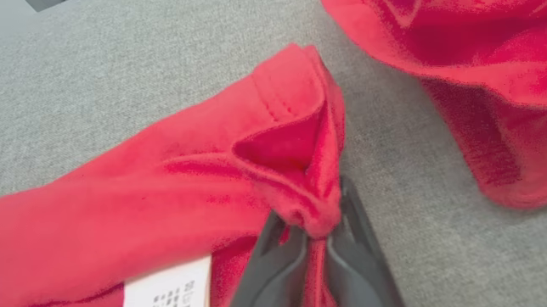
Q1. Is the point at (429, 8) farther from the camera than the point at (214, 67)? Return a boolean.
A1. false

Q2. distance camera the point at (372, 143)
A2. 13.9 centimeters

Q3. Where along the depth axis is the point at (442, 231), counting from the camera?
A3. 11.6 centimeters

Q4. camera to the point at (217, 251) distance pls
A4. 11.0 centimeters

Q5. distance camera the point at (233, 229)
A5. 10.6 centimeters

Q6. What's the z-distance of the point at (537, 40) from the camera?
A6. 7.9 centimeters

